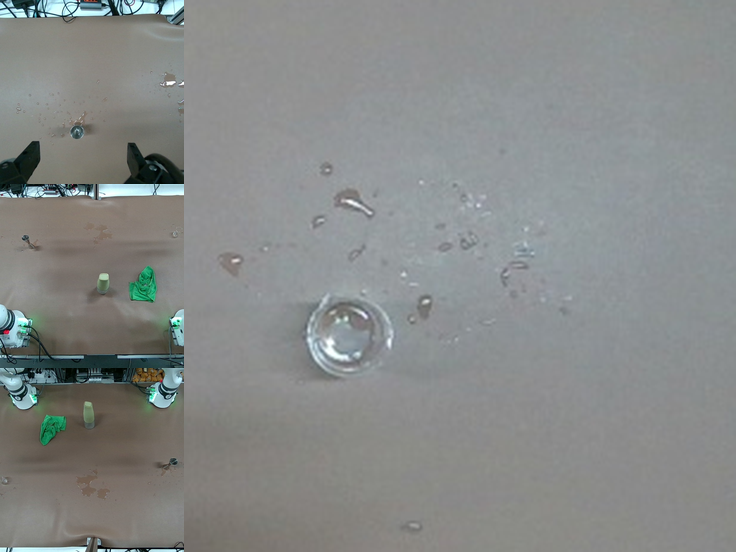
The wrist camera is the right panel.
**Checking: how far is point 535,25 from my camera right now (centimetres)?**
62.8 cm.

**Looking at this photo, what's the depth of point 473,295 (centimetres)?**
61.7 cm.

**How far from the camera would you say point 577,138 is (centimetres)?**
63.1 cm.

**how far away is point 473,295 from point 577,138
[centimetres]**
12.2 cm.

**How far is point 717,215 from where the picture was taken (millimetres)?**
643 mm.

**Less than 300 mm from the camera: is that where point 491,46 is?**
No.

